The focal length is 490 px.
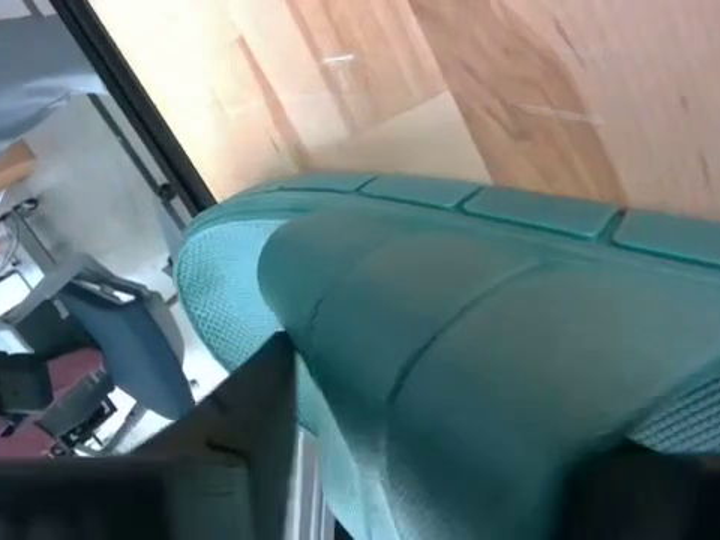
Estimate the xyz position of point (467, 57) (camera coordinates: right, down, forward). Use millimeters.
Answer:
(19, -38, 87)

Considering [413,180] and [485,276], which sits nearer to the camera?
[485,276]

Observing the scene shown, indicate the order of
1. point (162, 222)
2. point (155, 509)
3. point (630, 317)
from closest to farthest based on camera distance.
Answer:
1. point (155, 509)
2. point (630, 317)
3. point (162, 222)

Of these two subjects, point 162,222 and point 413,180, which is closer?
point 413,180

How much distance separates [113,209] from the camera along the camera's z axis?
205.1 cm

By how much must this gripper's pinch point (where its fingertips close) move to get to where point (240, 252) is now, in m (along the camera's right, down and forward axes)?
(-0.032, -0.022, 0.012)

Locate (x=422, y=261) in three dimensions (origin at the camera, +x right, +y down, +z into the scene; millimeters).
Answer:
(11, -1, 86)

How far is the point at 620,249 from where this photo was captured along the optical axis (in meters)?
0.078

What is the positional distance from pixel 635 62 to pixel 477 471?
63 millimetres

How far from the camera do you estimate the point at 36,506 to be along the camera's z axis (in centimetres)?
3.3

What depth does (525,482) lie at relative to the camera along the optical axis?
6.4cm

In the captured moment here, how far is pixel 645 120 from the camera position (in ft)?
0.256

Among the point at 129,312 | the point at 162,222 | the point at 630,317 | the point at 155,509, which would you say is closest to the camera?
the point at 155,509

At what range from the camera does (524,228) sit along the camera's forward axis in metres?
0.085

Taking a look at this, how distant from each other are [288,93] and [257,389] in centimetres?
7.2

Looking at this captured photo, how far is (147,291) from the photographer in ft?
4.930

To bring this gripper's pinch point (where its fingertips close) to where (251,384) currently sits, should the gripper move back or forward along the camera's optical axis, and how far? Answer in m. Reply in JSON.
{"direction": "back", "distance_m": 0.035}

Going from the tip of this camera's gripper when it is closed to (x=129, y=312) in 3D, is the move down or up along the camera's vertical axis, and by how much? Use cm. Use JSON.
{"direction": "down", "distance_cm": 11.3}

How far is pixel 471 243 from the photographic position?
0.281ft

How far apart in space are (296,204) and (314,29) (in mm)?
37

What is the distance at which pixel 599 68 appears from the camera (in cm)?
7.7

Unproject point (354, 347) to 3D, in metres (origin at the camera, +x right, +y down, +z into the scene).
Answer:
(-0.001, 0.014, 0.087)

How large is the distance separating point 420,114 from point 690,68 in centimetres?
4.4

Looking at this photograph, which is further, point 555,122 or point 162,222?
point 162,222

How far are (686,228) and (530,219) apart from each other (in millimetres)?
23

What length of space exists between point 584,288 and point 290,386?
0.157ft

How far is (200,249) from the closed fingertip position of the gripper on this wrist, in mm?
53
